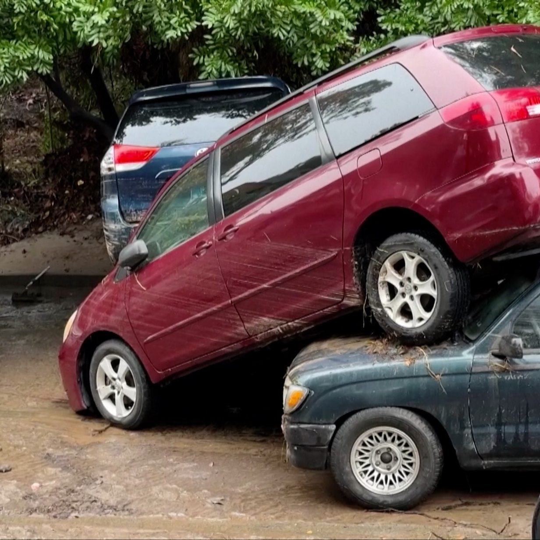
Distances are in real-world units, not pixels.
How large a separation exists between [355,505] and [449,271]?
64.2 inches

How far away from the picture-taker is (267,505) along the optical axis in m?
10.2

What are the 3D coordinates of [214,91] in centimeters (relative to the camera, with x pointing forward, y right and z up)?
(1588, -55, 176)

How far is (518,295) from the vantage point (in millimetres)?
9438

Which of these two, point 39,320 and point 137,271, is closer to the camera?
point 137,271

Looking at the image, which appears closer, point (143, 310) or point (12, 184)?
point (143, 310)

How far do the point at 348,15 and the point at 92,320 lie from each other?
4.22 m

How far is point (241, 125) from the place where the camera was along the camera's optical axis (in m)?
12.0

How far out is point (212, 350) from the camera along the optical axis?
11908 mm

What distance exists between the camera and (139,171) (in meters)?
15.3

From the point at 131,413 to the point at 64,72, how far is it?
12840mm

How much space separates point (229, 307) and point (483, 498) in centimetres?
241

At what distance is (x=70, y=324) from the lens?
14293 mm

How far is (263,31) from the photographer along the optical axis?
15674 millimetres

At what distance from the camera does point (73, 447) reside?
1269 cm

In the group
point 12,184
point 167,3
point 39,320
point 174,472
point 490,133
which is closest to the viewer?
point 490,133

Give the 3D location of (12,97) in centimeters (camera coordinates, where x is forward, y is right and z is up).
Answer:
(3349, -534, 359)

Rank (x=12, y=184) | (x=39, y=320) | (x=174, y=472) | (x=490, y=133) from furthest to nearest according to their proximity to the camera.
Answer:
(x=12, y=184), (x=39, y=320), (x=174, y=472), (x=490, y=133)

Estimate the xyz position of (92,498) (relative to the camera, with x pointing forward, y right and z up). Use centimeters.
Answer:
(1070, -118, -151)

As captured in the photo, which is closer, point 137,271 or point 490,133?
point 490,133

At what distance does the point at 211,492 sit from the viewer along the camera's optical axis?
35.3ft

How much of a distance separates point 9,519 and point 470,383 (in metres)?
2.97

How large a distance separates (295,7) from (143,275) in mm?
3682
